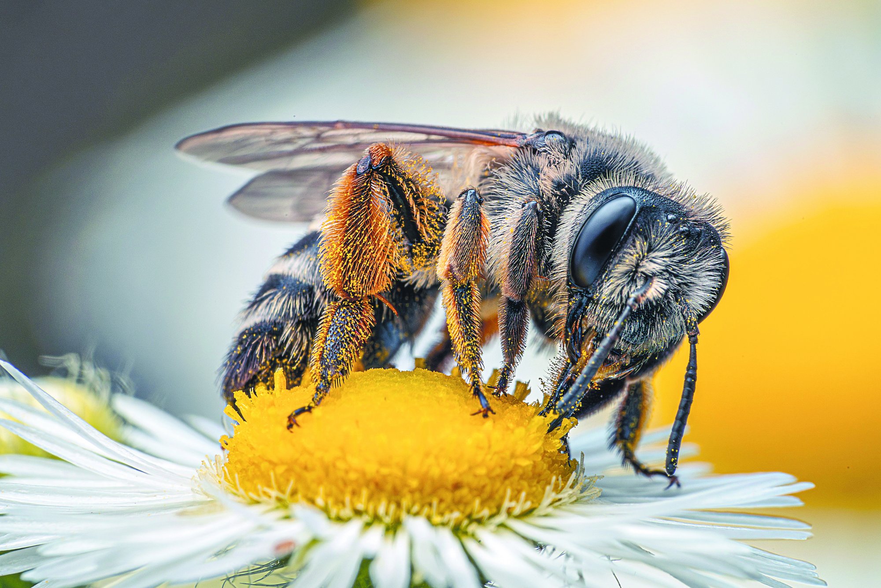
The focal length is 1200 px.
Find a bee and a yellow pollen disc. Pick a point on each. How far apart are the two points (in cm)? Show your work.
Bee: at (476, 255), depth ≈ 2.5 cm
Yellow pollen disc: at (395, 448), depth ≈ 2.2 cm
Gap across the image ≈ 0.4 cm
Depth gap = 2.5 − 2.2 = 0.3 cm
Total distance = √(gap across the image² + depth gap²) = √(0.4² + 0.3²) = 0.5 cm
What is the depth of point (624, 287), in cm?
2.4
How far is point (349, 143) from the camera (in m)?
0.028
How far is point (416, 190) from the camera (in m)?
0.026
